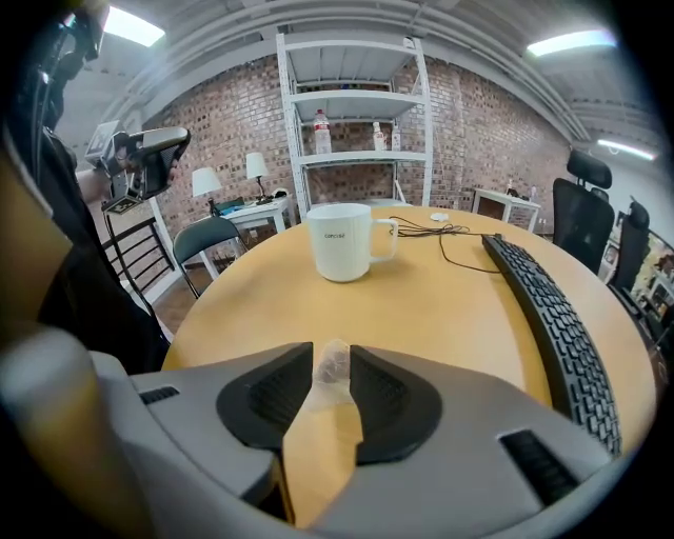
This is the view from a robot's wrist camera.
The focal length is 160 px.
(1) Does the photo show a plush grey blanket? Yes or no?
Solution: no
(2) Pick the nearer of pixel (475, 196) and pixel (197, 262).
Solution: pixel (475, 196)
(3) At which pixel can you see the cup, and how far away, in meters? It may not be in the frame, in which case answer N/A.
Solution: (339, 240), 0.195 m
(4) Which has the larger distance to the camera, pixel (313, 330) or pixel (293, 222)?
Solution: pixel (293, 222)
